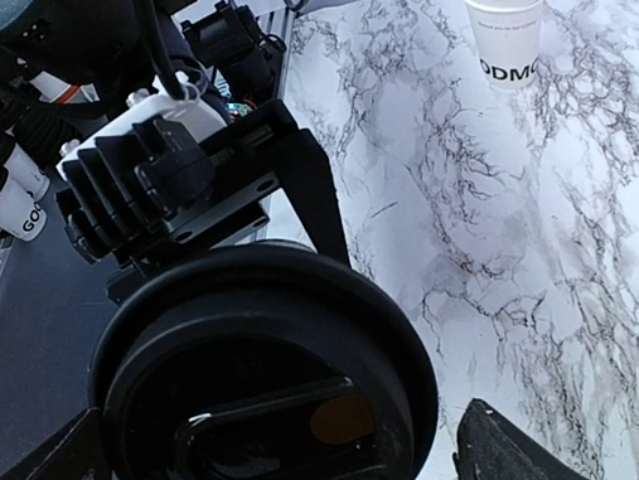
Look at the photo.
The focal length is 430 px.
Question: Does the gap between the lens and the spot at column 351, row 52 exceed 80 cm?
A: No
B: Yes
Answer: A: No

Question: Checking: how far is the spot at column 14, row 410 from my camera right now?
A: 43 cm
B: 25 cm
C: 74 cm
D: 126 cm
Answer: A: 43 cm

Question: Tell me how far into the scene the spot at column 624, row 253 sits, measured from the camera.
A: 95 cm
B: 65 cm
C: 44 cm
D: 31 cm
Answer: D: 31 cm

Question: The spot at column 232, row 255 — depth?
A: 1 cm
B: 3 cm
C: 9 cm
D: 5 cm
Answer: C: 9 cm

